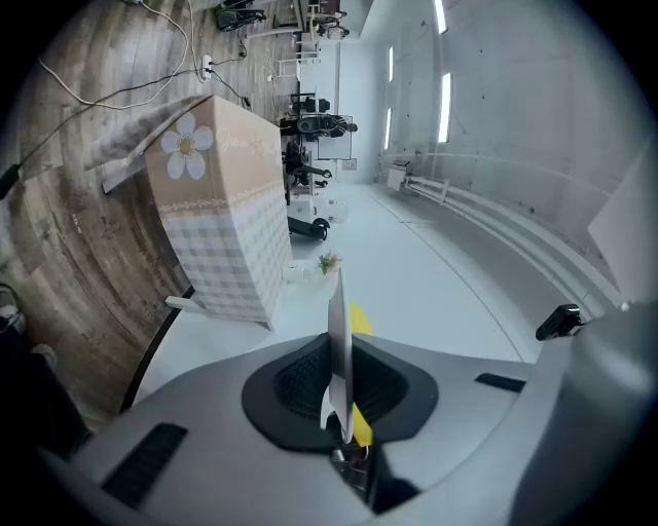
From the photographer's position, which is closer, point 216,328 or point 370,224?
point 216,328

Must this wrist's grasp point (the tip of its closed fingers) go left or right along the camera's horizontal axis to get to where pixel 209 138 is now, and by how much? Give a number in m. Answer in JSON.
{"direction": "left", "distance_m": 0.298}

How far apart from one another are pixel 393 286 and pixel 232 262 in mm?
886

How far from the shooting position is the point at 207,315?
75.0 cm

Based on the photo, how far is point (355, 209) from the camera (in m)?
2.15

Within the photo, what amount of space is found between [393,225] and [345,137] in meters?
1.84

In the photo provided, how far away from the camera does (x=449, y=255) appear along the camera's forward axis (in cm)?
123.3

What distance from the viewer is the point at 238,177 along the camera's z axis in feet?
1.31

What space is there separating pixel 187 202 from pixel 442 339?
1162 millimetres

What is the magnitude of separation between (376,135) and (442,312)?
12.184 feet

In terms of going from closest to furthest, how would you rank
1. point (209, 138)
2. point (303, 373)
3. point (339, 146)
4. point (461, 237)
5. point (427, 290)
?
1. point (303, 373)
2. point (209, 138)
3. point (427, 290)
4. point (461, 237)
5. point (339, 146)

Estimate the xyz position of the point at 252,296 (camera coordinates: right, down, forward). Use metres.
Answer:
(-0.312, 0.173, 0.585)

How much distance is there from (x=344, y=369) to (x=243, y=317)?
2.571 ft

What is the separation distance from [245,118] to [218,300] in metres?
0.73

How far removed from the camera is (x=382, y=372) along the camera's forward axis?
2.48 inches

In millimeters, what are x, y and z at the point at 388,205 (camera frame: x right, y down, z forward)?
(949, -775, 2347)

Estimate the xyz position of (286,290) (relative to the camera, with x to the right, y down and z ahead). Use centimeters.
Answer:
(-26.9, 22.8, 94.9)

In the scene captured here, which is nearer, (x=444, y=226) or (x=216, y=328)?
(x=216, y=328)

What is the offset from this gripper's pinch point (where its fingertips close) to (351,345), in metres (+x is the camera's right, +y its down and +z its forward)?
(0.006, 0.003, -0.023)

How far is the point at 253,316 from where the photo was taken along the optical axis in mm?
676

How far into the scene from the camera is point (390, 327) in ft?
2.29

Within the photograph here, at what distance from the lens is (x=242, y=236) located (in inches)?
17.77

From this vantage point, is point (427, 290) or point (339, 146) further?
point (339, 146)

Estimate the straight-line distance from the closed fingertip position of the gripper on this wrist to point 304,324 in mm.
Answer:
730

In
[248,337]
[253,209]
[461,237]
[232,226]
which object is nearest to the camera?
[232,226]

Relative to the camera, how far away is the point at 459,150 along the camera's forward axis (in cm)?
140.2

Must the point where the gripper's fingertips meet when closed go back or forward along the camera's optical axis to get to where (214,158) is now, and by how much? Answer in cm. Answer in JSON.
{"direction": "forward", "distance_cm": 18.8}
